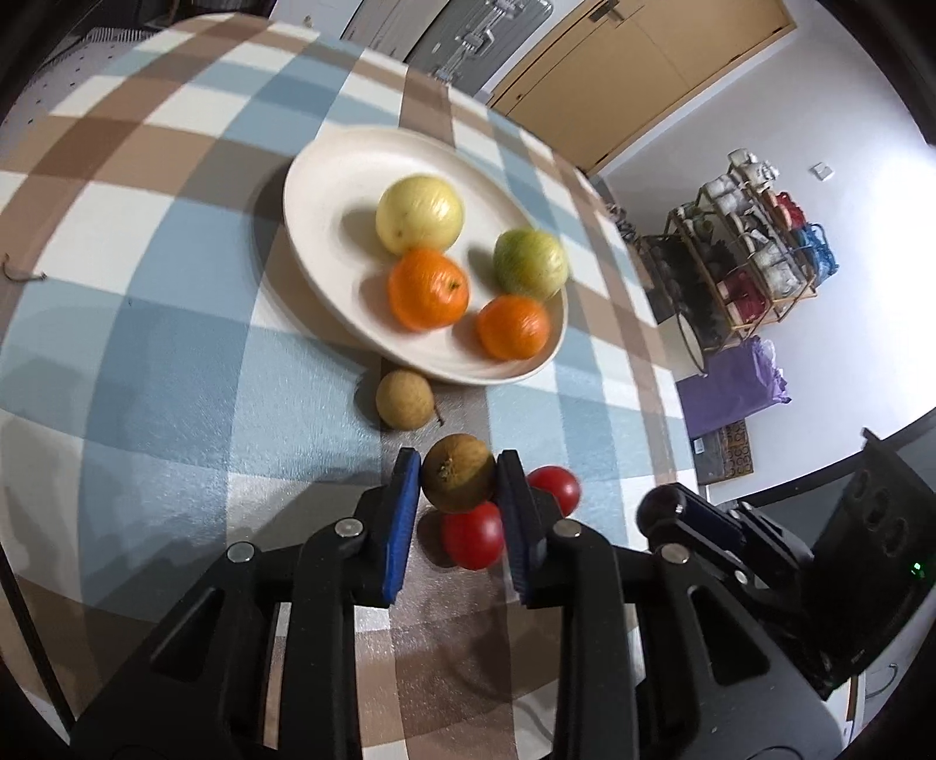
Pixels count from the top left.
Operator: Which is the more compact object in reality, the small yellow fruit near <404, 394> or the orange near <427, 289>?
(A) the small yellow fruit (B) the orange
Robot: (A) the small yellow fruit
Operator: What is the camera-frame offset (left/right, up/down, forward/back) of the orange near <427, 289> relative to the small yellow fruit near <404, 394>?
(A) 0.8cm to the right / 4.7cm up / 1.7cm forward (B) 0.8cm to the right / 4.7cm down / 1.7cm forward
Robot: (A) 0.8cm to the right / 4.7cm up / 1.7cm forward
